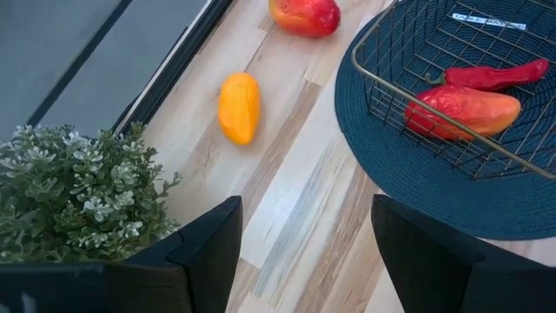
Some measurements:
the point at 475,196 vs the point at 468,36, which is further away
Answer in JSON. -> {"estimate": "point at 468,36"}
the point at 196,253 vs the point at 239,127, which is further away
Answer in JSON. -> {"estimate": "point at 239,127"}
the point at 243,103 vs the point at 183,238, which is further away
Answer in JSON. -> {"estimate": "point at 243,103"}
